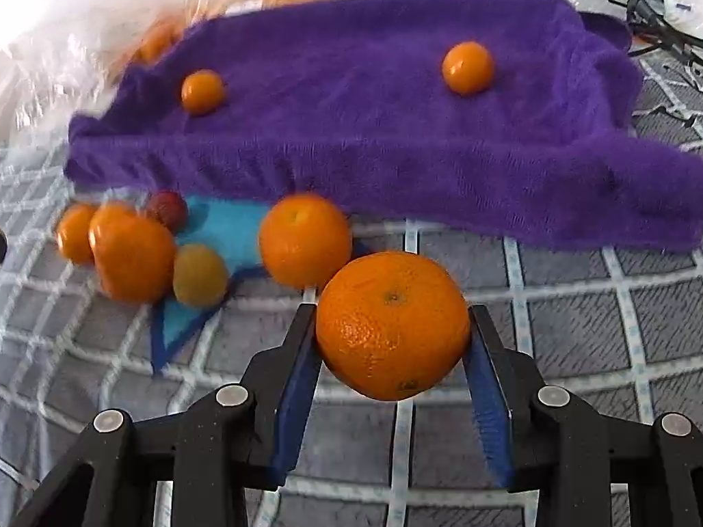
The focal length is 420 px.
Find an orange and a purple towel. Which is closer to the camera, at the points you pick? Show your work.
Orange: at (393, 328), depth ≈ 9.8 cm
Purple towel: at (340, 106), depth ≈ 26.1 cm
Depths: 9.8 < 26.1
Answer: orange
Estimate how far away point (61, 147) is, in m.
0.303
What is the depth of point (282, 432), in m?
0.069
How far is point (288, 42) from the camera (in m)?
0.345
